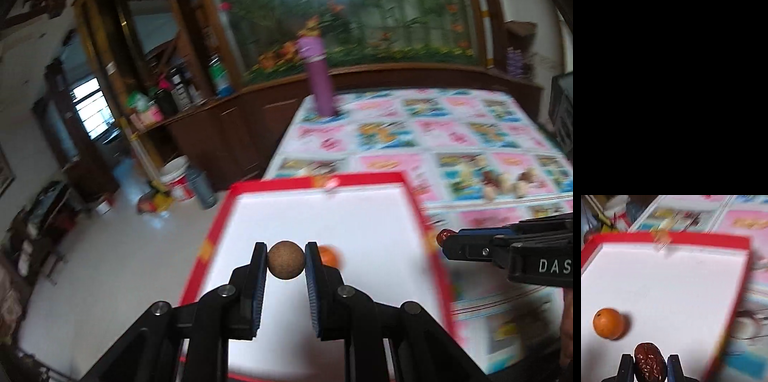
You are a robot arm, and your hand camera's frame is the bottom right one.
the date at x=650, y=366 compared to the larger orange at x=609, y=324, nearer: the date
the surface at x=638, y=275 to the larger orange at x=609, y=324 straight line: 91 millimetres
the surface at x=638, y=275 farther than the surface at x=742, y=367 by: 112 millimetres
